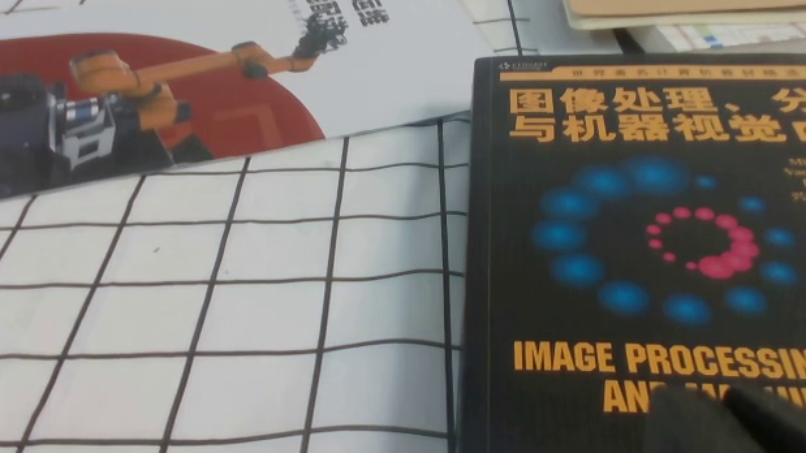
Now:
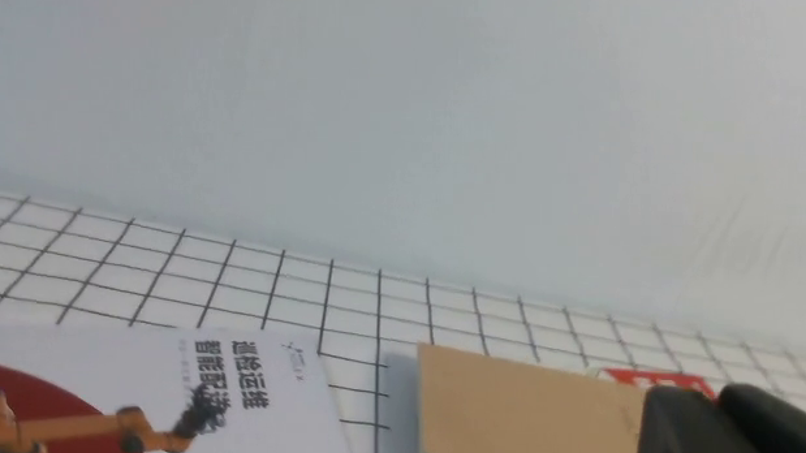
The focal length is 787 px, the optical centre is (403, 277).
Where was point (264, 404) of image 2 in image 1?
[384, 19]
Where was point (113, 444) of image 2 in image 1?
[235, 73]
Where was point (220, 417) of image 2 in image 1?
[340, 37]
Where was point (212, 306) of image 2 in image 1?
out of view
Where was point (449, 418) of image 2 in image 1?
out of view
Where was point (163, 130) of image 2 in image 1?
out of view
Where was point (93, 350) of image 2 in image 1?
[195, 6]
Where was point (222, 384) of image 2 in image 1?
[335, 10]
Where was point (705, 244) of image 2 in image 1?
out of view
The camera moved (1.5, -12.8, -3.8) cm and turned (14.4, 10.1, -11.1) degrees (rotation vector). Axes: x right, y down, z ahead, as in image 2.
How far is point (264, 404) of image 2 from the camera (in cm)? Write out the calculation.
Same point in image 1: (384, 19)
Lens distortion: small
Without the rotation = (384, 19) rotated by (-14.4, -10.1, 11.1) degrees = (278, 210)
Shift in y = 210 - 404 = -194 px
Pixels from centre = 210 - 277 = -67 px
Depth = (focal length × move down - pixels from centre × move ahead) / shift = (787 × (-12.8) - (-67) × (-3.8)) / (-194) = (-10073.6 - 254.6) / (-194) = -10328.2 / (-194) = 53.2 cm
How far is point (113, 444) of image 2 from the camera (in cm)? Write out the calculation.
Same point in image 1: (235, 73)
Lens distortion: small
Without the rotation = (235, 73) rotated by (-14.4, -10.1, 11.1) degrees = (117, 227)
Shift in y = 227 - 444 = -217 px
Pixels from centre = 227 - 277 = -50 px
Depth = (focal length × move down - pixels from centre × move ahead) / shift = (787 × (-12.8) - (-50) × (-3.8)) / (-217) = (-10073.6 - 190) / (-217) = -10263.6 / (-217) = 47.3 cm
